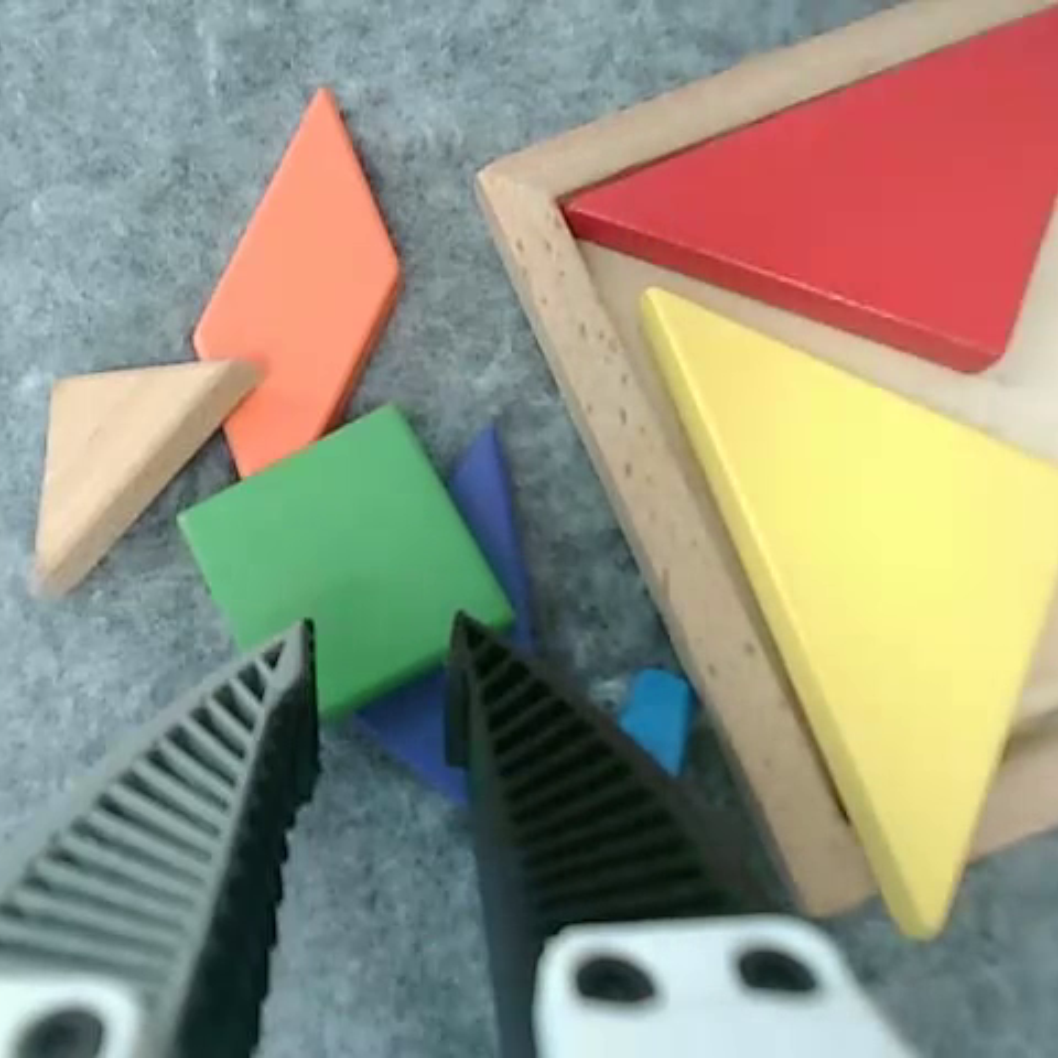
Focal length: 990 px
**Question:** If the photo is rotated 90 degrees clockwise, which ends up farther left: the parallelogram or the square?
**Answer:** The square

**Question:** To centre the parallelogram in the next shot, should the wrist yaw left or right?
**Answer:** Left

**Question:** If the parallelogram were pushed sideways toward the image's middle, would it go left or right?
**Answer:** Right

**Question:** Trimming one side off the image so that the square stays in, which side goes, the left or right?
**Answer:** Right

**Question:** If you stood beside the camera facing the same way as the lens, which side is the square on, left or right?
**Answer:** Left

